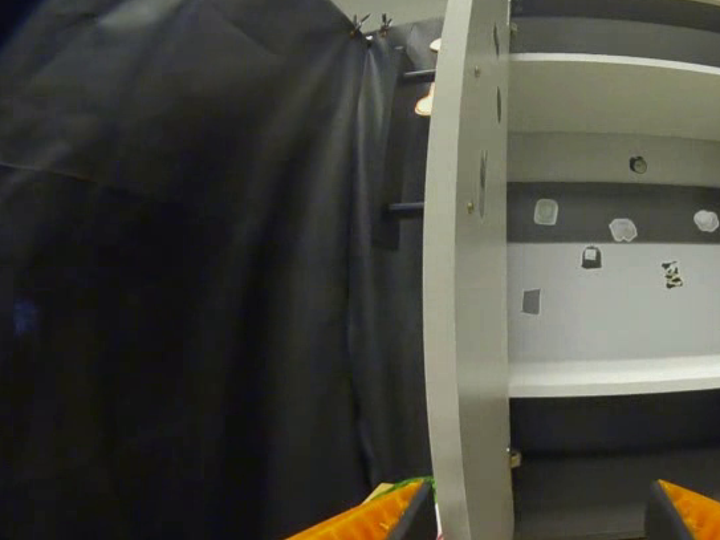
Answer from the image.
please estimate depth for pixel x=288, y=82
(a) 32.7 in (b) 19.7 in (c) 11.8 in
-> a
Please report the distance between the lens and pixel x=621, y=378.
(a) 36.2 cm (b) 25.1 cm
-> a
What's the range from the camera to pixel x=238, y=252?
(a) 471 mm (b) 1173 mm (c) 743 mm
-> c
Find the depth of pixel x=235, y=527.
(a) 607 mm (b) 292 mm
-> a
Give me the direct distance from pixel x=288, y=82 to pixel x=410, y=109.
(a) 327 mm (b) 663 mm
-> a
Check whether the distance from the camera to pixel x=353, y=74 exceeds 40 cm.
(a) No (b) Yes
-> b
